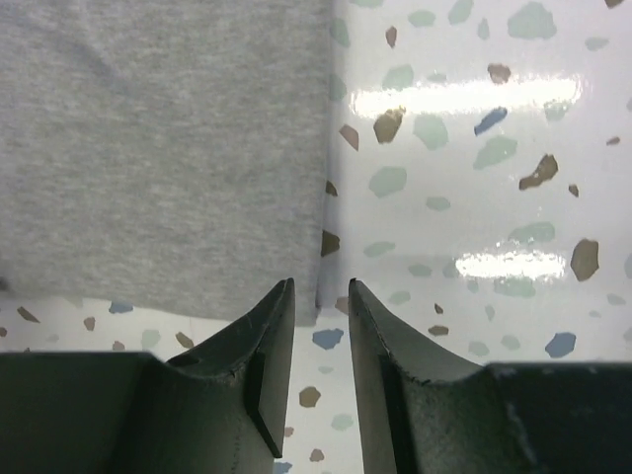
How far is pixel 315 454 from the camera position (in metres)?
0.24

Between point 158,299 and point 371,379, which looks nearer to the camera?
point 371,379

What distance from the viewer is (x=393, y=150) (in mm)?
190

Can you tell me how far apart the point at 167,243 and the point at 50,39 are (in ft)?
0.40

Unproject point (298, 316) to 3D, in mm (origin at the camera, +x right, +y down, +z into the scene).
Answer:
(-14, 41, 216)

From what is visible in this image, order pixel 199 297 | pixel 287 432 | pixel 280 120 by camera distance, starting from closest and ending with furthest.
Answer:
1. pixel 280 120
2. pixel 199 297
3. pixel 287 432

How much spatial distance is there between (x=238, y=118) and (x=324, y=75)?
0.161 feet

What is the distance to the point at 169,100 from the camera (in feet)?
0.65

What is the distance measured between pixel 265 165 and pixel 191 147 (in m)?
0.04

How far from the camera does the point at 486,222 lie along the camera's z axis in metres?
0.19

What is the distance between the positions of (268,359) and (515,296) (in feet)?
0.51

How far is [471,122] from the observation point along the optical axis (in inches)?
7.09

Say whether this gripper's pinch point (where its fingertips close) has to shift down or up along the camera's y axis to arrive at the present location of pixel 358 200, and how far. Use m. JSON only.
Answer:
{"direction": "up", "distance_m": 0.040}

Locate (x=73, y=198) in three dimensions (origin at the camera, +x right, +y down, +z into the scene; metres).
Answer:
(-0.136, -0.024, 0.208)

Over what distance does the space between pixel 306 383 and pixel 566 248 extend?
0.16 m

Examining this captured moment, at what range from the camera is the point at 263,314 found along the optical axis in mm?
107

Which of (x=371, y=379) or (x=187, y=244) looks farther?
(x=187, y=244)

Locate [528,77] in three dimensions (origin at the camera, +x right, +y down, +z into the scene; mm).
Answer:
(91, -74, 171)

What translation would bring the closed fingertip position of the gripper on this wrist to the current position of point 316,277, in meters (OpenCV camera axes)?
(-0.003, 0.001, 0.062)

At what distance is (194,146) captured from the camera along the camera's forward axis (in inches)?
8.03

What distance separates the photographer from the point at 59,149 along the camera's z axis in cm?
20.6

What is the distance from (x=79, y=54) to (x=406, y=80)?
0.549 ft

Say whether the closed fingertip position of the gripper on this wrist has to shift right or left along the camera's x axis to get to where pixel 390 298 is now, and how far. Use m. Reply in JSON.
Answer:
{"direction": "right", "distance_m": 0.037}

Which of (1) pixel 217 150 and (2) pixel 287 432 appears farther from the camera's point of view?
(2) pixel 287 432

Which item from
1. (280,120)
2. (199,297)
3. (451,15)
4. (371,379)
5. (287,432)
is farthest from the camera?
(287,432)

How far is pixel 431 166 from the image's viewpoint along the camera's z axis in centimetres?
18.8

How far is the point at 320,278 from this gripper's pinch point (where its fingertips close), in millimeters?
65
